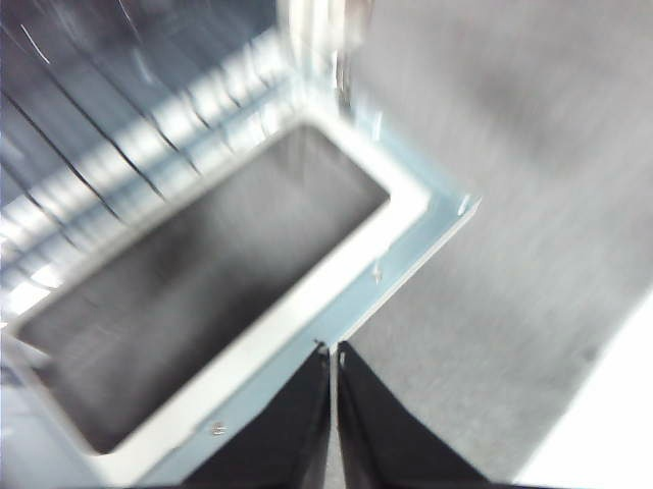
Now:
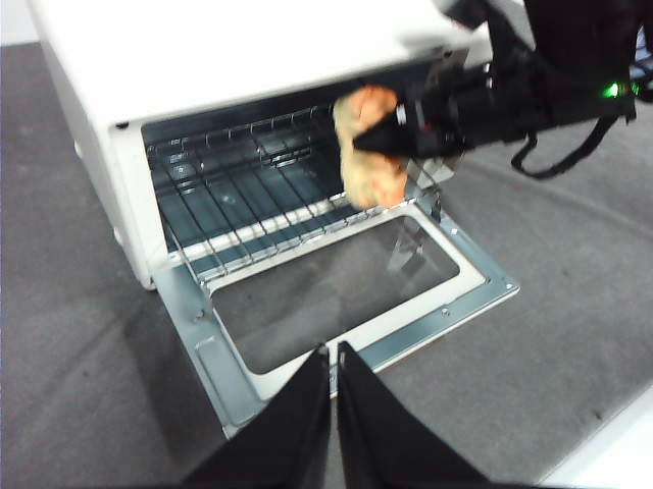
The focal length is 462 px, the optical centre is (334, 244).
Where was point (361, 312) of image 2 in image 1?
[264, 286]
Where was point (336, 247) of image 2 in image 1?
[213, 195]
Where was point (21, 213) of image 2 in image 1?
out of view
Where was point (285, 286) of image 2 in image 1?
[145, 274]
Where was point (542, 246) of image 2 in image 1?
[499, 125]
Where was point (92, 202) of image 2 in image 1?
out of view
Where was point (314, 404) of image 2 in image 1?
on the gripper
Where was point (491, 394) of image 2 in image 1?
[452, 362]
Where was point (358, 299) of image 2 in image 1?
[257, 267]
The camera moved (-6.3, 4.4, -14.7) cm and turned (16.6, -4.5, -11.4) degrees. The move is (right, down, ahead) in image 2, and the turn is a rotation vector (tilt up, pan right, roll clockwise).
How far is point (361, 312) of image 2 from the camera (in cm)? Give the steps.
Same point in image 1: (264, 286)
Lens distortion: small
Without the rotation = (264, 286) rotated by (-16.6, 4.5, 11.4) degrees = (276, 414)
Shift in y = 414 - 312 = 102 px
Pixels from centre = 414 - 244 = 170 px
Depth = (focal length · move down - pixels from centre · move ahead) / shift = (462 · 4.4 - 170 · (-14.7)) / 102 = (2032.8 - (-2499)) / 102 = 4531.8 / 102 = 44.4 cm
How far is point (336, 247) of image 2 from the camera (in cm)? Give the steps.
Same point in image 1: (213, 195)
Lens distortion: small
Without the rotation = (213, 195) rotated by (-16.6, 4.5, 11.4) degrees = (249, 310)
Shift in x = 249 - 336 = -87 px
Pixels from centre = 249 - 334 = -85 px
Depth = (focal length · move right - pixels from centre · move ahead) / shift = (462 · (-6.3) - (-85) · (-14.7)) / (-87) = (-2910.6 - 1249.5) / (-87) = -4160.1 / (-87) = 47.8 cm
